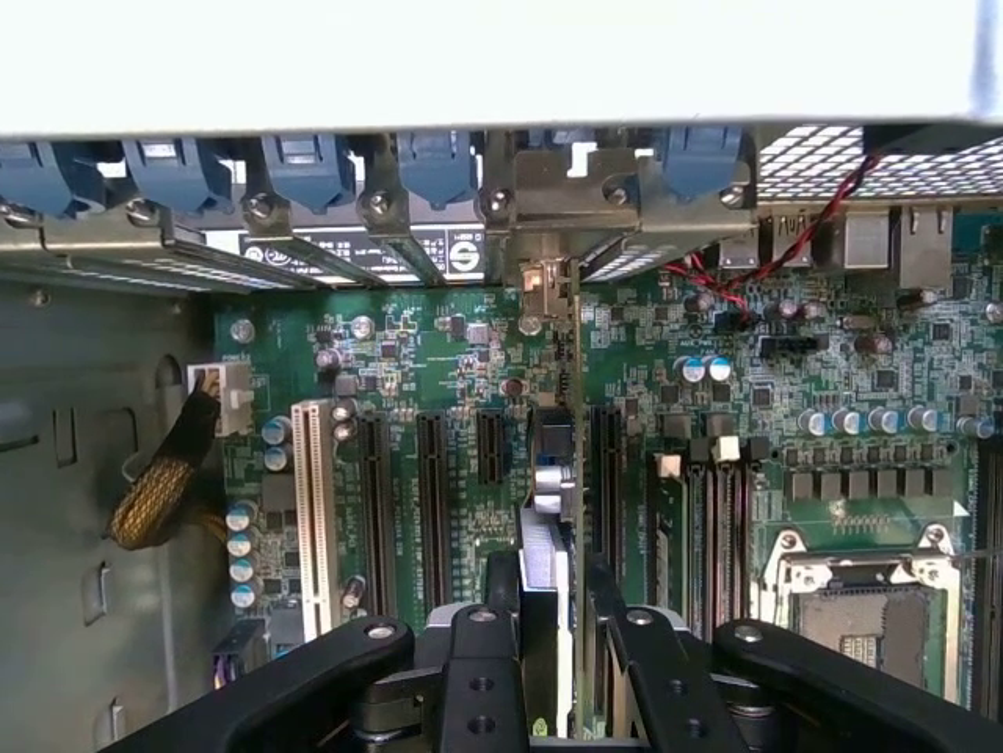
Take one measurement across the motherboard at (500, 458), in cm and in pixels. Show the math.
Real size ≈ 27.7 cm
Edges: (224, 458), (989, 458)
Size in pixels = 989 − 224 = 765 px
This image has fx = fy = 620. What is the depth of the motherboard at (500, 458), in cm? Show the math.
Depth = focal length × real size / size in pixels = 620 × 27.7 / 765 = 22.4 cm
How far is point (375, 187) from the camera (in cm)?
10.4
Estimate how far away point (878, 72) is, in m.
0.065
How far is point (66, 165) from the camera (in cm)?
9.2
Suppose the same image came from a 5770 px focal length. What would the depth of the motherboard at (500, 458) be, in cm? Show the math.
Depth = focal length × real size / size in pixels = 5770 × 27.7 / 765 = 208.9 cm
